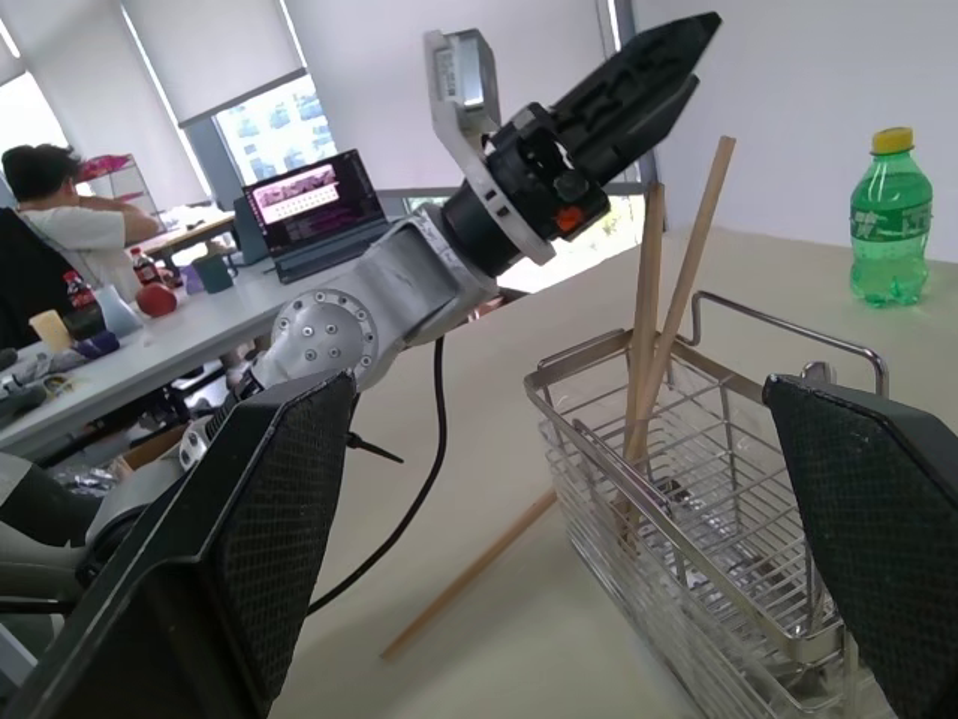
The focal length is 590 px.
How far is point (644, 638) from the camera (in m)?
0.327
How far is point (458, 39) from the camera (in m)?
0.250
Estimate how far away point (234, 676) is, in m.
0.064
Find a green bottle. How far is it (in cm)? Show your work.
Pixel: (891, 219)
Edge pixels: (884, 307), (897, 127)
Apparent span = √((897 - 884)² + (307 - 127)²) = 180 px
Real span ≈ 16.2 cm
Distance from the camera = focal length × real span / apparent span = 590 × 16.2 / 180 = 53.1 cm
